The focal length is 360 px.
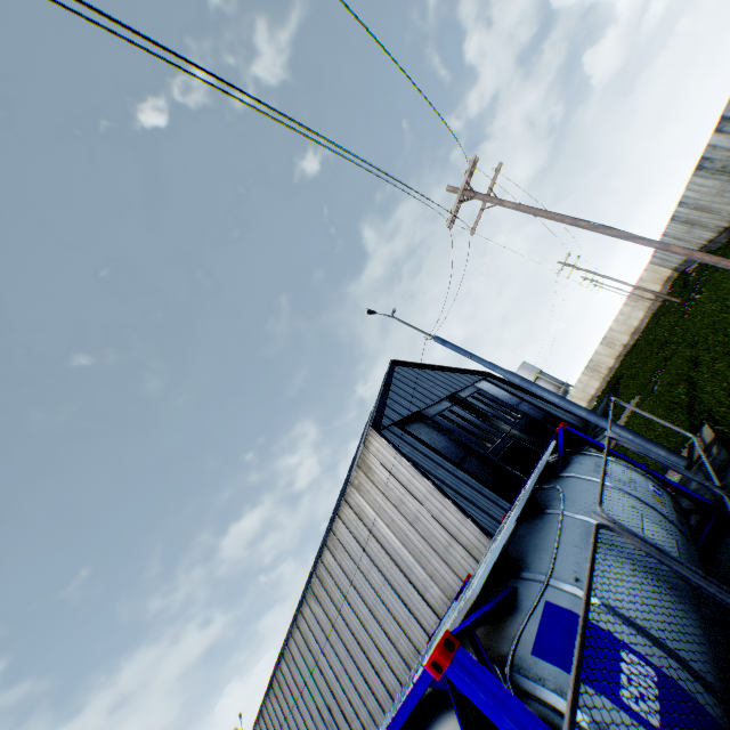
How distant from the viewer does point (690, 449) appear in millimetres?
9898

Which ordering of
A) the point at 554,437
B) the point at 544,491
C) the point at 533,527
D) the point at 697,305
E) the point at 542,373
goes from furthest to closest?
the point at 542,373 → the point at 697,305 → the point at 554,437 → the point at 544,491 → the point at 533,527

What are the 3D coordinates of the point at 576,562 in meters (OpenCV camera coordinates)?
(2.54, 2.38, 4.39)

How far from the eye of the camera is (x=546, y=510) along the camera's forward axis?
5.63 meters

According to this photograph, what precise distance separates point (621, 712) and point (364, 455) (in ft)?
65.6

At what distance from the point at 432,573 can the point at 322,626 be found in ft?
41.6

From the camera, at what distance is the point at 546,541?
4.83 meters

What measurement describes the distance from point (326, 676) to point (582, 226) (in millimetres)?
31648

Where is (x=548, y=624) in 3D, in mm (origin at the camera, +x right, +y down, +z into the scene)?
(1775, 2516, 3539)

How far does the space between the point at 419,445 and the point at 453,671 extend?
20127 millimetres

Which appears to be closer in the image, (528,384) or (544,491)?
(544,491)

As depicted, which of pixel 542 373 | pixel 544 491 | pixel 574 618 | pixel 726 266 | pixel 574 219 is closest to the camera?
pixel 574 618

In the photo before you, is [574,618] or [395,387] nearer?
[574,618]

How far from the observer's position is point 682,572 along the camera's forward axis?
4199 millimetres

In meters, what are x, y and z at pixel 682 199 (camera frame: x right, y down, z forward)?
(16.93, -8.85, 19.45)

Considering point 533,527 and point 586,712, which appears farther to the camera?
point 533,527

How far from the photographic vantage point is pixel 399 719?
3141mm

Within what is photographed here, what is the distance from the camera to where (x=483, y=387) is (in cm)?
3641

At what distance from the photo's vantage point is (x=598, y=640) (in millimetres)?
3416

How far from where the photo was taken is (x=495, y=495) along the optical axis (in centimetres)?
2030

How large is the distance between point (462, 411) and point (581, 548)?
24.9m

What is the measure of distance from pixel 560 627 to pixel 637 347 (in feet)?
143

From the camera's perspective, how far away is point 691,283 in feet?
90.1
